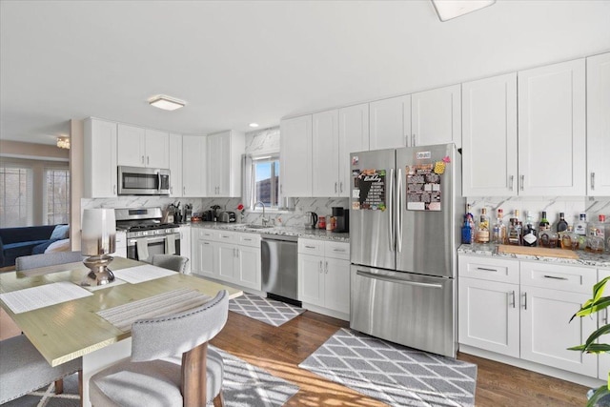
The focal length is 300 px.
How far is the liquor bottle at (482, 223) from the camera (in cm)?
284.8
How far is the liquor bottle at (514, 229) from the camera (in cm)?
271.7
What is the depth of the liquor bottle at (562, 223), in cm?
255.7
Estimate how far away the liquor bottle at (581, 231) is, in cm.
248.0
